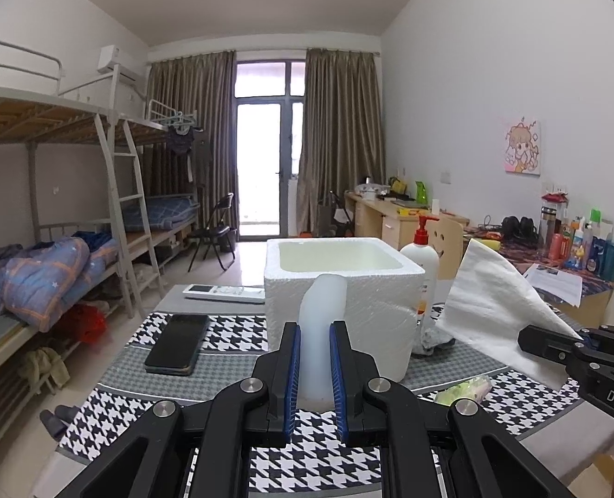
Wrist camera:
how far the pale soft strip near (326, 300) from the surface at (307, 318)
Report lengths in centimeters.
About 1.3 centimeters
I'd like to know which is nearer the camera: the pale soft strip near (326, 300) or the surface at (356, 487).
The pale soft strip near (326, 300)
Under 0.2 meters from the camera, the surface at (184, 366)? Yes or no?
No
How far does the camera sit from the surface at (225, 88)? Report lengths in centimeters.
About 329.4 centimeters
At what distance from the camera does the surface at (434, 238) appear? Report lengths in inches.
About 47.4 inches
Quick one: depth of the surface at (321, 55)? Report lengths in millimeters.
About 3213 millimeters
